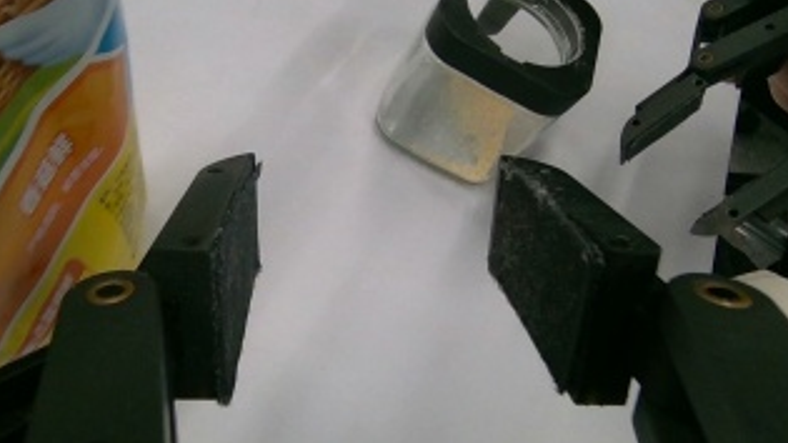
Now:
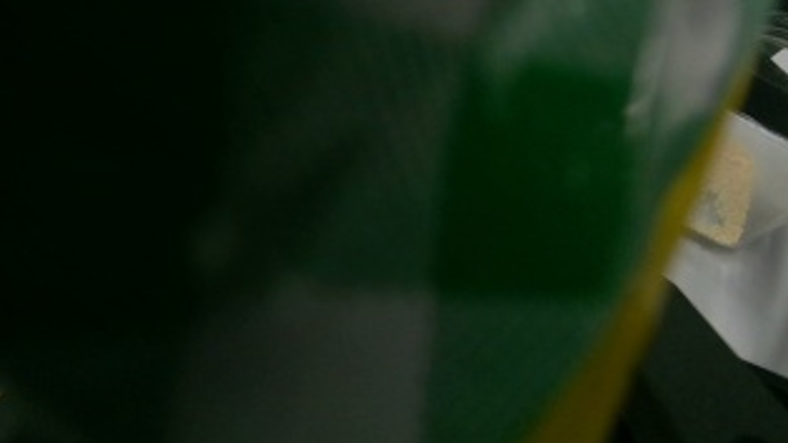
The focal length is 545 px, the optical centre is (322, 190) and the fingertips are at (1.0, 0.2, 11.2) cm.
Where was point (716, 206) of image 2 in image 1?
[473, 147]
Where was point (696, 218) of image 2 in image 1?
[453, 160]
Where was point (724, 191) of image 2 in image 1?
[481, 134]
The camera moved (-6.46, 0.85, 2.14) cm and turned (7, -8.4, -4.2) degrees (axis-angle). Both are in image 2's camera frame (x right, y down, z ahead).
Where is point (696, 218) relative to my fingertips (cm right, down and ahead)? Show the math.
Same point in image 1: (453, 160)
Lens distortion: small
Without the rotation = (453, 160) rotated by (-7, 8.4, 4.2) degrees = (541, 240)
Disparity in x = 541 - 696 = -155 px
Pixels from centre = 541 - 322 = 219 px
Depth = (focal length × move right - pixels from centre × move ahead) / disparity = (545 × (-6.46) - 219 × 2.14) / (-155) = (-3520.7 - 468.66) / (-155) = -3989.36 / (-155) = 25.7 cm
Right of the camera ≈ 17.8 cm
Down from the camera ≈ 1.4 cm
Offset = (right, down, depth) - fingertips = (17.8, 1.4, 25.7) - (1.0, 0.2, 11.2) = (16.8, 1.2, 14.5) cm
Would the fingertips close on that exact spot? no
